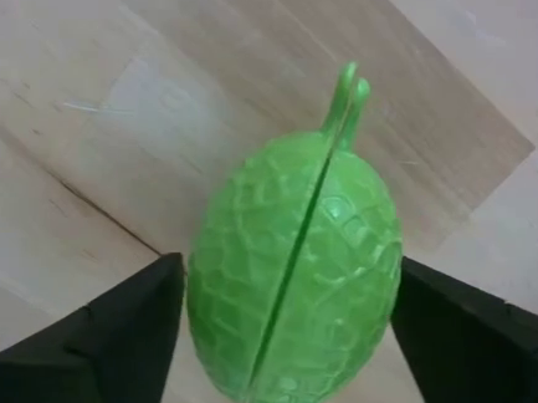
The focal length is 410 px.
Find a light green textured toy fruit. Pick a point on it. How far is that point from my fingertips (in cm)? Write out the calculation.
Where the fingertips would meet: at (293, 269), depth: about 10.9 cm
Light green textured toy fruit: at (296, 277), depth: about 7.5 cm
Ahead = object depth - fingertip depth = 7.5 - 10.9 = -3.4 cm
Right of the fingertips: about -0.3 cm
Down from the fingertips: about -0.4 cm
Straight-line distance = sqrt(ahead^2 + right^2 + down^2) = sqrt((-3.4)^2 + (-0.3)^2 + (-0.4)^2) = 3.4 cm
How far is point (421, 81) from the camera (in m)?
0.109
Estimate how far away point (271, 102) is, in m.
0.110
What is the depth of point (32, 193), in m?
0.116
